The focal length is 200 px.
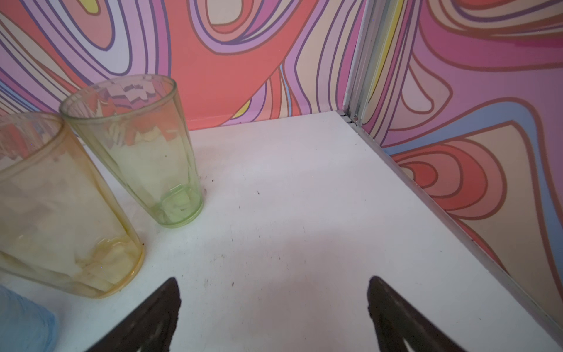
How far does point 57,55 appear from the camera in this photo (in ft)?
1.023

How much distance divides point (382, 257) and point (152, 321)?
20.7 cm

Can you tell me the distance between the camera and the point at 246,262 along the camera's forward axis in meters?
0.203

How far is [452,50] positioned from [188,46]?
387 millimetres

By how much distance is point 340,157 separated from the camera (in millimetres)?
316

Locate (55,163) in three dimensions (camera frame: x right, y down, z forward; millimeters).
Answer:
(-123, -6, 113)

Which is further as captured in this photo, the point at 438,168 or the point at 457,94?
the point at 438,168

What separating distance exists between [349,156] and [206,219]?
231mm

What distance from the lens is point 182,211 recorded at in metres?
0.222

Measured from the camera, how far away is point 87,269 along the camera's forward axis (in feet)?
0.507

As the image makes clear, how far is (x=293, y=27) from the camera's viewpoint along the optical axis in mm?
348

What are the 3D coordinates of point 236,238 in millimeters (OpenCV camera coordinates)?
(-38, 66, 222)

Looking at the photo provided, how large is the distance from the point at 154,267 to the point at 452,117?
40.3 centimetres

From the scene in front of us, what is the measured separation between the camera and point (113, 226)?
0.162m

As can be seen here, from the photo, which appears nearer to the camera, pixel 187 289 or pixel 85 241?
pixel 85 241

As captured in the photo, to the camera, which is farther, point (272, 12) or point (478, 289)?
point (272, 12)

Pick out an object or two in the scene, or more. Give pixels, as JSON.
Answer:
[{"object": "tall green glass", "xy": [143, 152]}, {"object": "pale blue glass", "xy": [21, 320]}, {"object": "tall yellow glass", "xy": [55, 213]}]

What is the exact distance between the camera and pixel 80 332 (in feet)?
0.537
